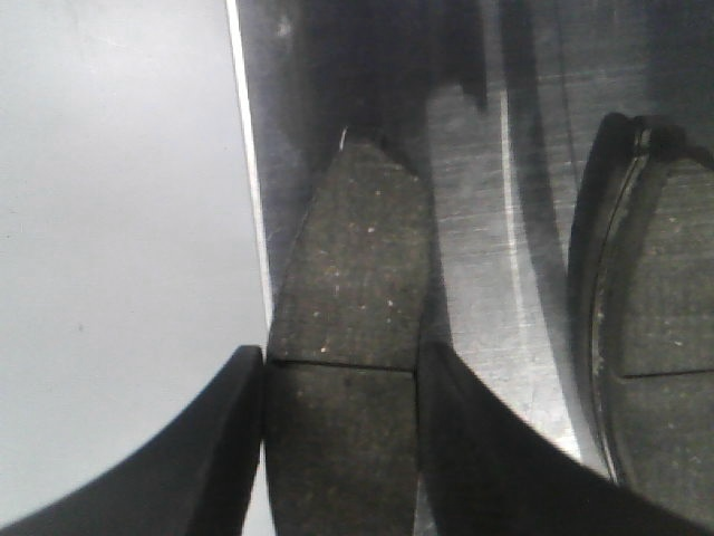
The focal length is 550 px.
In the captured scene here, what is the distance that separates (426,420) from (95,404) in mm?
891

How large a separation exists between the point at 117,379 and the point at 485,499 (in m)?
0.901

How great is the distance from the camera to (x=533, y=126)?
14.5 cm

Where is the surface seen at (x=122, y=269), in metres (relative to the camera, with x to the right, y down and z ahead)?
(-0.354, 0.041, 0.883)

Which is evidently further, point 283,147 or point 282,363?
point 283,147

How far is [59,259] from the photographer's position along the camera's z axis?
0.880m

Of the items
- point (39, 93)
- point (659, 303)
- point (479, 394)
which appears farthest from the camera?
point (39, 93)

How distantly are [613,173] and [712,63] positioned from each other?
39mm

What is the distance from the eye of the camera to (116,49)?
88.2cm

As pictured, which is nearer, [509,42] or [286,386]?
[286,386]

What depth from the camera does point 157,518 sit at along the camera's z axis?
60mm

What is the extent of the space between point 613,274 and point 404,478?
0.247 ft

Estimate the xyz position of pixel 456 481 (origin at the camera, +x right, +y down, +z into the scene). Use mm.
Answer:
(18, 39, 91)

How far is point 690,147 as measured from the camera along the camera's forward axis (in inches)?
5.71

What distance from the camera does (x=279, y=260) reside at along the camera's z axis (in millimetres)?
146

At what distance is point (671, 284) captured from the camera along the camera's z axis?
139 mm

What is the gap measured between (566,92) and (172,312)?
81.3 centimetres

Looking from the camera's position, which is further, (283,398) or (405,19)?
(405,19)

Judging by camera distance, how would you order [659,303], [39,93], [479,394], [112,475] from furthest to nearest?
1. [39,93]
2. [659,303]
3. [479,394]
4. [112,475]

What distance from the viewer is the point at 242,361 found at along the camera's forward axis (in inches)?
4.18

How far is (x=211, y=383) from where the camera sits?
9.7 centimetres

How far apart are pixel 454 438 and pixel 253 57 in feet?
0.340

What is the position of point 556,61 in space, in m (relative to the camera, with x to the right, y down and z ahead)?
(0.055, -0.047, 0.144)
